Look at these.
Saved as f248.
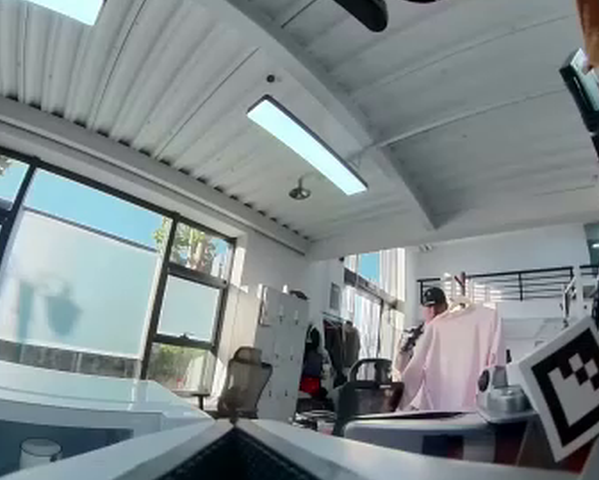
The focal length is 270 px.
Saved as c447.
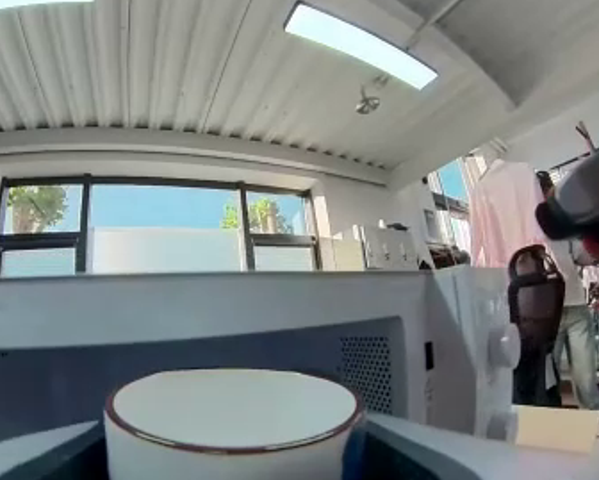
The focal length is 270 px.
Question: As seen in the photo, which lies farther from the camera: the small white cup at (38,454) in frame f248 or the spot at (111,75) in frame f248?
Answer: spot at (111,75) in frame f248

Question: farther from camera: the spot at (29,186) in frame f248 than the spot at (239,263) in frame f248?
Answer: no

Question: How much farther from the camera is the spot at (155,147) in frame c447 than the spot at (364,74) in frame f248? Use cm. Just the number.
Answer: 54

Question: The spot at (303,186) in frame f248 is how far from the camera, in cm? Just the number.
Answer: 311

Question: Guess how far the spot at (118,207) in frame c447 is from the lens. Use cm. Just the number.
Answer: 239

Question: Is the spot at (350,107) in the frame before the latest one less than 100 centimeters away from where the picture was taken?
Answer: no

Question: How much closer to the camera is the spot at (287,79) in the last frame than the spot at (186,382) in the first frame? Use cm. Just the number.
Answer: 53

